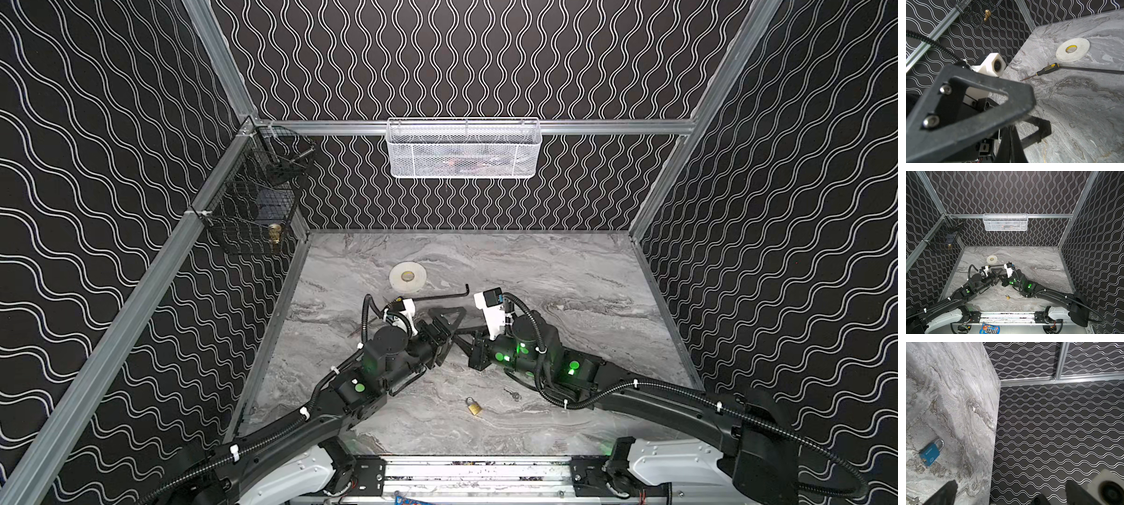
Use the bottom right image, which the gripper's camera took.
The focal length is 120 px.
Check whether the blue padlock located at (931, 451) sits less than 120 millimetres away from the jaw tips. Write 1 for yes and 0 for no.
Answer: 0
